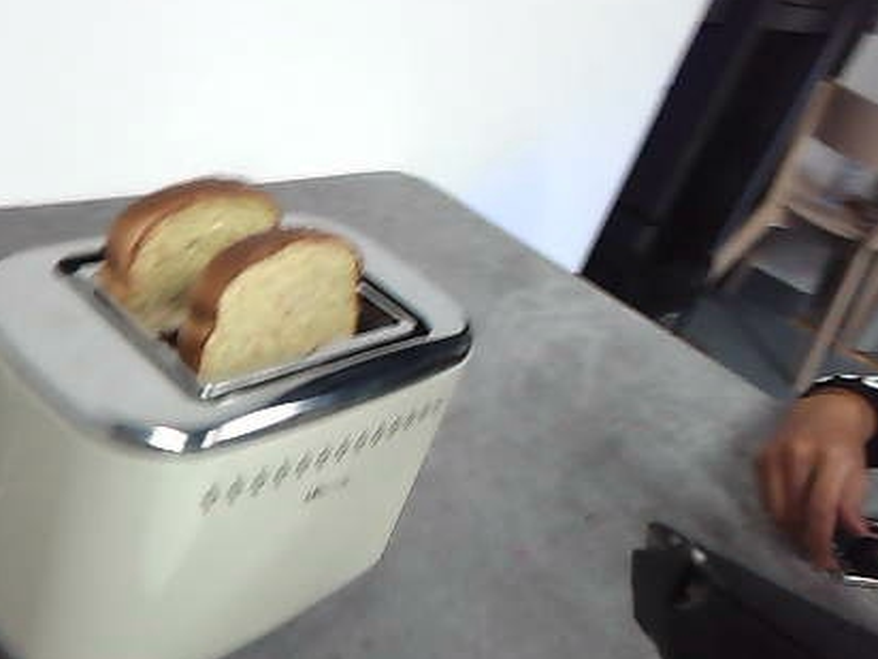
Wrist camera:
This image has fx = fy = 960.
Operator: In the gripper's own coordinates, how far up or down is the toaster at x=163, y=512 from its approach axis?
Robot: Down: 12.7 cm.
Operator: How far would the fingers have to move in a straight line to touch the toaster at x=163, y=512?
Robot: About 27.8 cm.
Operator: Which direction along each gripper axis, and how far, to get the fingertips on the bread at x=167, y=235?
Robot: Left: 6.9 cm / down: 3.1 cm / forward: 33.2 cm.
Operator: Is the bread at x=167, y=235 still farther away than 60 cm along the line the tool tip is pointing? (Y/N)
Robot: N.
